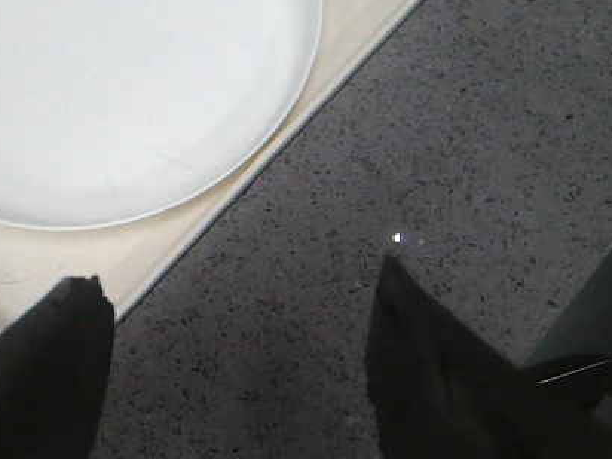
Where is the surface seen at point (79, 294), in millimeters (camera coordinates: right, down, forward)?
(-33, 10, 107)

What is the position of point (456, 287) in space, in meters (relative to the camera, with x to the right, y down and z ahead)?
(0.052, 0.020, 0.263)

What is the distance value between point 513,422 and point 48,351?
0.056 meters

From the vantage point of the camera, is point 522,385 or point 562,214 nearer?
point 522,385

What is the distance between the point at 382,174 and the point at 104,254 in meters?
0.108

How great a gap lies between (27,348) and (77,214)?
0.184 m

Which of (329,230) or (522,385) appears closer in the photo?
(522,385)

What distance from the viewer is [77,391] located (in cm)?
10.4

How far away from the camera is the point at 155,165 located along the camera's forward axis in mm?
275

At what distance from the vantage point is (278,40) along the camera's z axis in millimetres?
289

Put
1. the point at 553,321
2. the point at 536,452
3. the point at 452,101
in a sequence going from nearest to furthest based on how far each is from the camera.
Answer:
1. the point at 536,452
2. the point at 553,321
3. the point at 452,101

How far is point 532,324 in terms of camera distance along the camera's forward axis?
0.850 ft

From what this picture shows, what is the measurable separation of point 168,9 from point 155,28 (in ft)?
0.035

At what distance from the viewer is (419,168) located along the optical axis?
27.7 centimetres

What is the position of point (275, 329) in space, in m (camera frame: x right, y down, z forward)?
(-0.011, 0.035, 0.259)

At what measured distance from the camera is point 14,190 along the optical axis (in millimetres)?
270

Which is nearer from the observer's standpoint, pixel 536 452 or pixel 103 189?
pixel 536 452

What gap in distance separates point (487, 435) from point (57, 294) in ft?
0.199

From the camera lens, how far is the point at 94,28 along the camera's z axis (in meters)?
0.295

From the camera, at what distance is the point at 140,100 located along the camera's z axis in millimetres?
284

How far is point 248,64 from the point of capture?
0.288 meters

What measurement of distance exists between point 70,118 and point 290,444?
14.8 cm

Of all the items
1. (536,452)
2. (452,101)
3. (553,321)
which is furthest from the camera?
(452,101)
